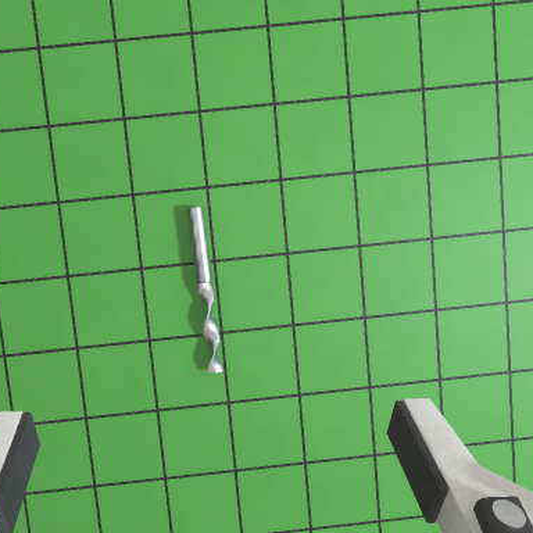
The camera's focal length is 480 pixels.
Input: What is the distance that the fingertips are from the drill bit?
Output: 18.6 cm
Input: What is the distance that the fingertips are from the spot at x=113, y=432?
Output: 22.0 cm
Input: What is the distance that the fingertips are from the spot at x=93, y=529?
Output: 25.6 cm
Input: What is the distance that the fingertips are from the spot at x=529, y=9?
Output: 32.3 cm
